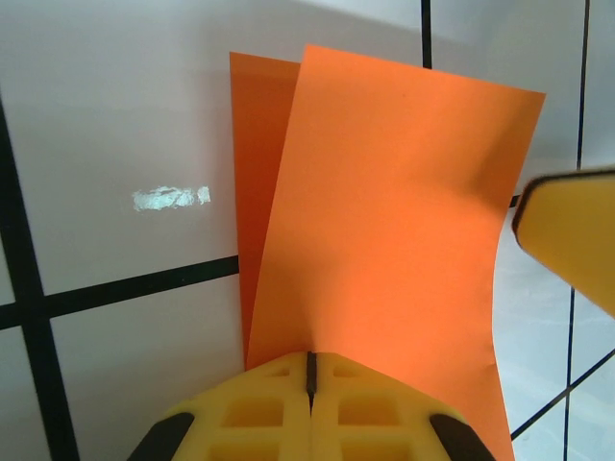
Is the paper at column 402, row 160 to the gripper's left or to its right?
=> right
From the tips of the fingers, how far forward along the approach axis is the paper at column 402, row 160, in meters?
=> about 0.032 meters
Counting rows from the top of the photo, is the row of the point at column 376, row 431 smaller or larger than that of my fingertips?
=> larger
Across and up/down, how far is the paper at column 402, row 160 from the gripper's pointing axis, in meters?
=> right by 0.025 meters, then up by 0.044 meters
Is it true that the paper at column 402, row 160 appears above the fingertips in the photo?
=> yes
